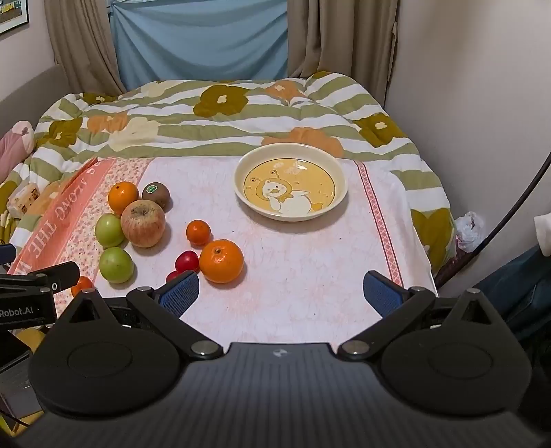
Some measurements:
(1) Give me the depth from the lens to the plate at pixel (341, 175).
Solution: Around 17.7 in.
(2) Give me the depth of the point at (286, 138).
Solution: Around 35.6 in.
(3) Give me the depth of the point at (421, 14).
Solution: Around 33.2 in.
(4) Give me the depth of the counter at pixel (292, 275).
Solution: Around 13.6 in.
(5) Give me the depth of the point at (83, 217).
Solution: Around 15.8 in.
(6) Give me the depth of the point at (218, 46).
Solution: Around 52.7 in.
